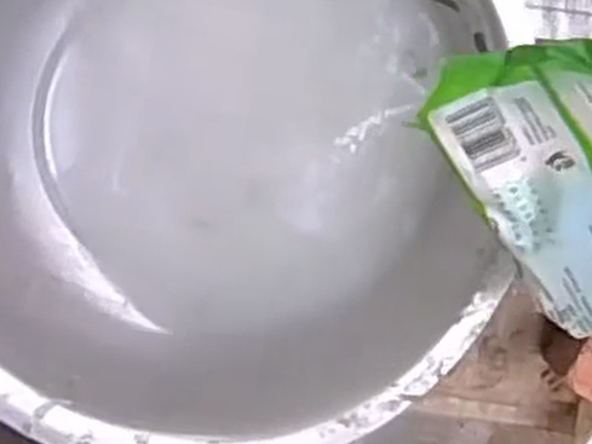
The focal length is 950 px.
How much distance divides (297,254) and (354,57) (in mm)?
116

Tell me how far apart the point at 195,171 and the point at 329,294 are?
0.10 metres

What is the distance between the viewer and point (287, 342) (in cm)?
54.9

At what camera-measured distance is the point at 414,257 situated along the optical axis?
1.802 ft

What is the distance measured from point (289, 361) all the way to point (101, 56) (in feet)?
0.66

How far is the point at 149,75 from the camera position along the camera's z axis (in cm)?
53.8

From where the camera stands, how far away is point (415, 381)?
0.50m

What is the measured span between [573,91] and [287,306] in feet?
0.78

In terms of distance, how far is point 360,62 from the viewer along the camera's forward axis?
530 mm

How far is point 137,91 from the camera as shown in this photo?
0.54 m

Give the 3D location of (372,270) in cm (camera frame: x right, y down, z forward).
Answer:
(4.5, 2.8, 54.9)

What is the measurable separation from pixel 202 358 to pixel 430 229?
5.83 inches

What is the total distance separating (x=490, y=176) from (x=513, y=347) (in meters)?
0.24

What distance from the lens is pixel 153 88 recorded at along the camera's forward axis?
53.9 centimetres

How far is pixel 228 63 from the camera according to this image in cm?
53.7

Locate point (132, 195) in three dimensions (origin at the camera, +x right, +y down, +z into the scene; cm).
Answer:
(-9.0, -1.5, 54.5)

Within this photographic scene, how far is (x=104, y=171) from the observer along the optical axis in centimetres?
54.3

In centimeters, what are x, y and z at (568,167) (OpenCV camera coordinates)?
(11.6, -2.3, 39.3)
